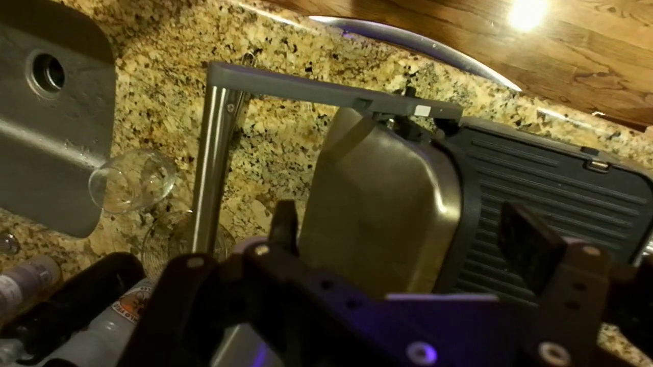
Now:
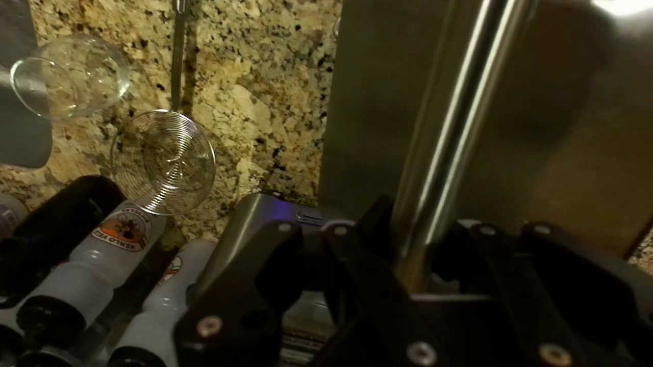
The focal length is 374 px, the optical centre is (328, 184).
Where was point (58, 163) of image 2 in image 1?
[98, 237]
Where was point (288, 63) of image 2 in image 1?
[299, 190]
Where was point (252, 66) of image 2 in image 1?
[270, 188]
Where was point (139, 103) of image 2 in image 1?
[175, 201]
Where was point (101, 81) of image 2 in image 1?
[152, 182]
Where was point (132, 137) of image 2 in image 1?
[164, 227]
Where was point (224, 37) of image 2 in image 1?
[252, 164]
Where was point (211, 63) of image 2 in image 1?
[239, 181]
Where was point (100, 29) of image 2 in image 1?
[160, 145]
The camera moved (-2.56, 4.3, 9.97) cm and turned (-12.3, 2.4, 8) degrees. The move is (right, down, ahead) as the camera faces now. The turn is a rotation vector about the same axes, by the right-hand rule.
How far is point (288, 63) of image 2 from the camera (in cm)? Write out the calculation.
Match in image 1: (299, 190)
Lens distortion: small
With the camera's turn undone = (299, 190) rotated by (12.3, -2.4, -8) degrees = (278, 114)
Parallax in y = 114 - 63 = 51 px
Pixels from centre = 114 - 184 = -70 px
Depth = (focal length * move down - pixels from centre * move ahead) / parallax = (374 * 4.3 - (-70) * 9.97) / 51 = (1608.2 - (-697.9)) / 51 = 2306.1 / 51 = 45.2 cm
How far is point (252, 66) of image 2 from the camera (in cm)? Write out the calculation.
Match in image 1: (270, 188)
Lens distortion: small
With the camera's turn undone = (270, 188) rotated by (12.3, -2.4, -8) degrees = (248, 116)
Parallax in y = 116 - 66 = 50 px
Pixels from centre = 116 - 184 = -68 px
Depth = (focal length * move down - pixels from centre * move ahead) / parallax = (374 * 4.3 - (-68) * 9.97) / 50 = (1608.2 - (-677.96)) / 50 = 2286.16 / 50 = 45.7 cm
